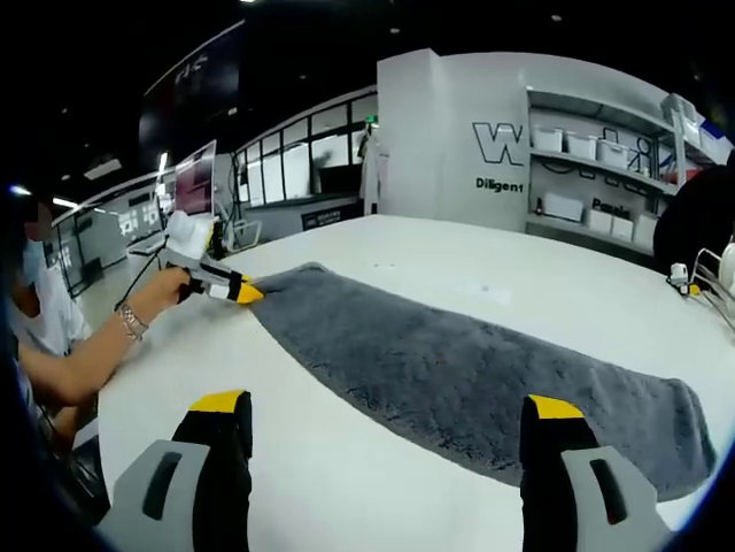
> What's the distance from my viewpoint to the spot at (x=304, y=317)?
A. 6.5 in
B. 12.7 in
B
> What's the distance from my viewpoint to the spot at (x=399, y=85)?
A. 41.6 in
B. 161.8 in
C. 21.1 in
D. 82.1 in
D
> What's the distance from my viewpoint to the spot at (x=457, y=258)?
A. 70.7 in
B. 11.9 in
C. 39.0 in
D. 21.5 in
D
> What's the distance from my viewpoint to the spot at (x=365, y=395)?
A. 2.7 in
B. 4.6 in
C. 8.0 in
C
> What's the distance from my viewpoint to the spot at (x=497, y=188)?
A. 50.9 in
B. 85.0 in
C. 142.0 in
B
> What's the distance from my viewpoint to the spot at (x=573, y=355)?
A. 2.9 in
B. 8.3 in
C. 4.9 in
B
